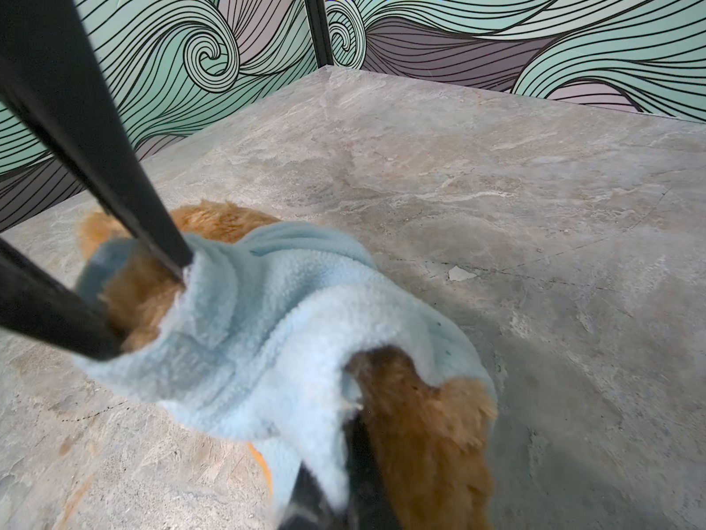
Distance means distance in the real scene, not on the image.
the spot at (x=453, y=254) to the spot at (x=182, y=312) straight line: 238 mm.
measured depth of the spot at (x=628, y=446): 166 mm.
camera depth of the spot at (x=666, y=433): 168 mm.
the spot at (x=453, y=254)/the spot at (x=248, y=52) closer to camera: The spot at (x=453, y=254).
